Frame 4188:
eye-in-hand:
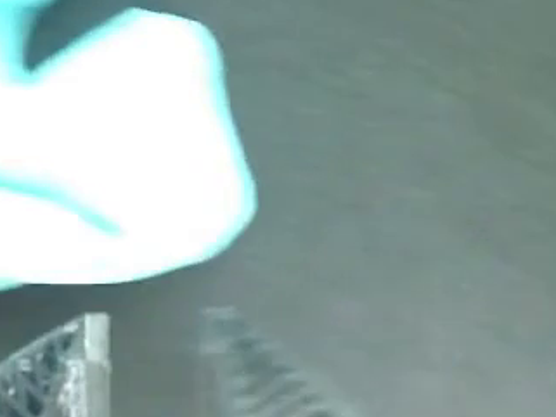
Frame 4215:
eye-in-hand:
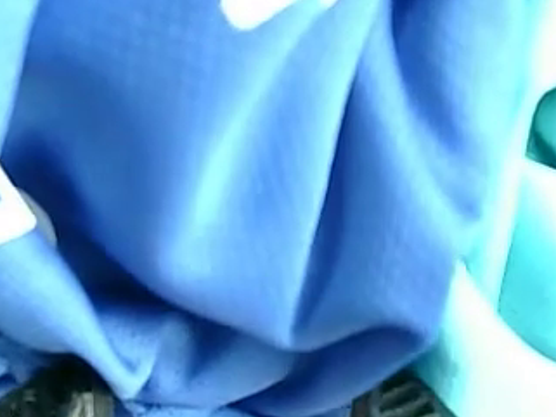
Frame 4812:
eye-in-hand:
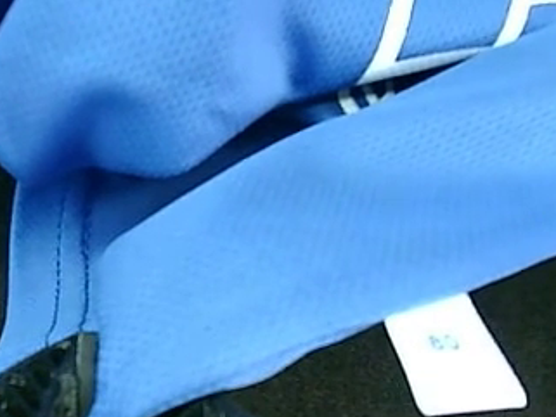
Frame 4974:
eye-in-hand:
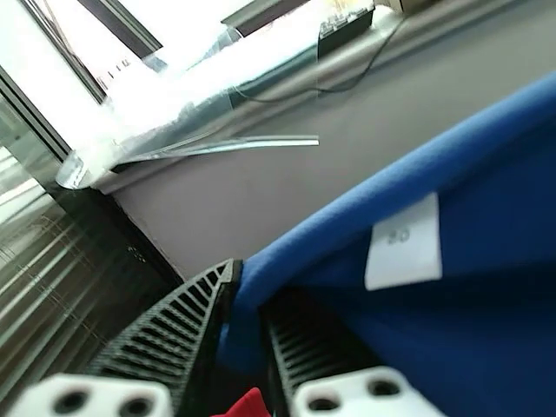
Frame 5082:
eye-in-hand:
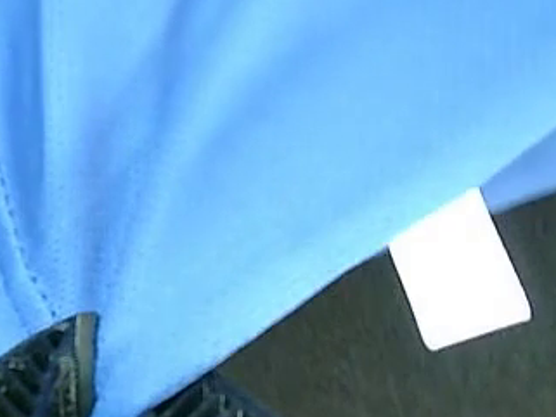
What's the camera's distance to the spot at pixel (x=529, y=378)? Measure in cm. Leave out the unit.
22.1
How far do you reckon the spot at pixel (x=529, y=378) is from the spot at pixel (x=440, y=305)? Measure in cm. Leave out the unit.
3.2
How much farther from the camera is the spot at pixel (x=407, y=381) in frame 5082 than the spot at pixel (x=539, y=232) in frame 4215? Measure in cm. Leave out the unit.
9.1
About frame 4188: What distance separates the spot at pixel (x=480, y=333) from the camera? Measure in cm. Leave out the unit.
25.4
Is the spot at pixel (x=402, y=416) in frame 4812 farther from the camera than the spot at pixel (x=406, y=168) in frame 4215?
Yes
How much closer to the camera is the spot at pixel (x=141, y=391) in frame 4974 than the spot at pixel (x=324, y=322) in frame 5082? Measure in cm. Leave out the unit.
14.1
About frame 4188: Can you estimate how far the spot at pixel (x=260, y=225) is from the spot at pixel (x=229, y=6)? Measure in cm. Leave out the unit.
7.2
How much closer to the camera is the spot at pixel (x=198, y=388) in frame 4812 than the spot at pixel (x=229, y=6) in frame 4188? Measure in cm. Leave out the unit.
14.1
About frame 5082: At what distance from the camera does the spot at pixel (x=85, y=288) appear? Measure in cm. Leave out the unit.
12.6
